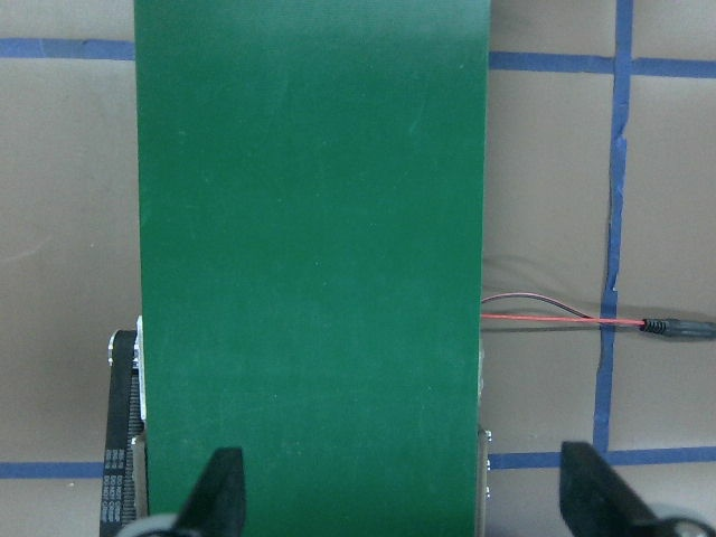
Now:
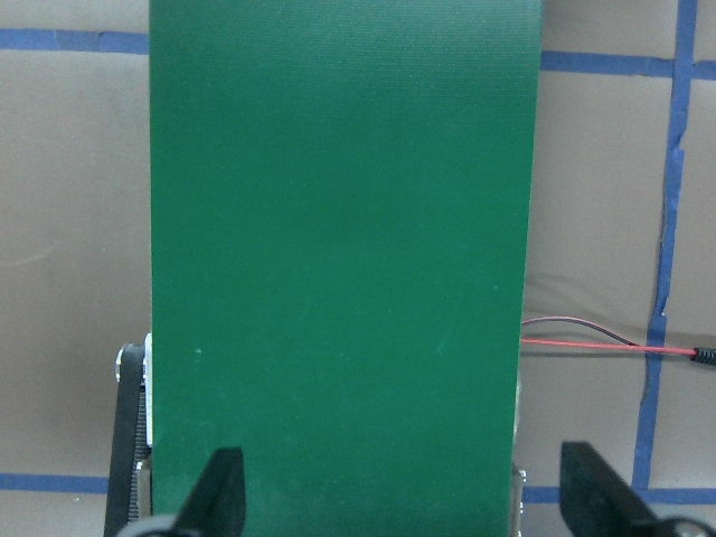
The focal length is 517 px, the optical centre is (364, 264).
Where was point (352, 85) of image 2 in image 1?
[322, 83]
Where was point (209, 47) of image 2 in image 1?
[190, 51]
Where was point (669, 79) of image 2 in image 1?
[611, 76]
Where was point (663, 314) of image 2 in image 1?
[614, 289]
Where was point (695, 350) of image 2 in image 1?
[643, 321]
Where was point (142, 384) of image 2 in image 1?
[134, 367]
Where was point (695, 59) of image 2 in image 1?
[633, 57]
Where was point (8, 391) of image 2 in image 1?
[2, 382]
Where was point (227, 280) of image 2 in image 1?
[212, 263]
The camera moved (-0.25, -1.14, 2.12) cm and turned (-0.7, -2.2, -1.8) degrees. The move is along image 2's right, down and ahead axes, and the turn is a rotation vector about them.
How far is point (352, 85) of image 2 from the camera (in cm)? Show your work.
Match in image 1: (322, 83)
Lens distortion: small
Corrected for the turn = (322, 83) rotated by (0.7, 2.2, 1.8) degrees = (348, 75)
Disparity in y = 75 − 85 = -10 px
Pixels from centre = 75 − 264 = -189 px
Depth = (focal length × move down − pixels from centre × move ahead) ÷ disparity = (517 × (-1.14) − (-189) × 2.12) ÷ (-10) = (-589.38 − (-400.68)) ÷ (-10) = -188.7 ÷ (-10) = 18.9 cm
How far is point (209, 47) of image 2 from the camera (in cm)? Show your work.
Match in image 1: (190, 51)
Lens distortion: small
Corrected for the turn = (190, 51) rotated by (0.7, 2.2, 1.8) degrees = (218, 41)
Disparity in x = 218 − 209 = 9 px, too small to triangulate
Estimated depth ≈ 19.4 cm
